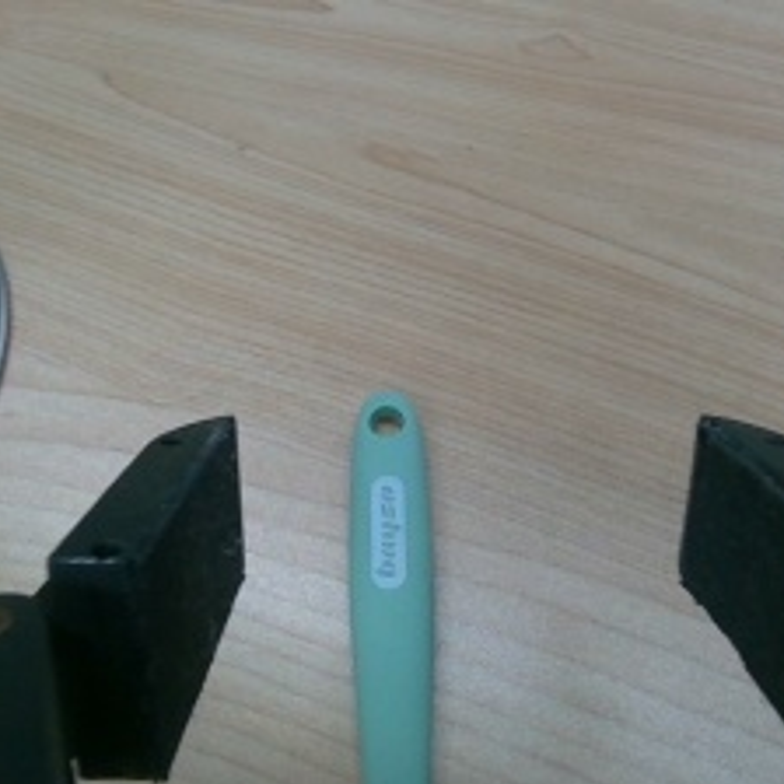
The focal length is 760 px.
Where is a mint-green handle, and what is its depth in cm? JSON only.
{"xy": [390, 512], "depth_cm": 16.3}
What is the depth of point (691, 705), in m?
0.150
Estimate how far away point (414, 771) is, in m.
0.143
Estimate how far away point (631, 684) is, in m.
0.153
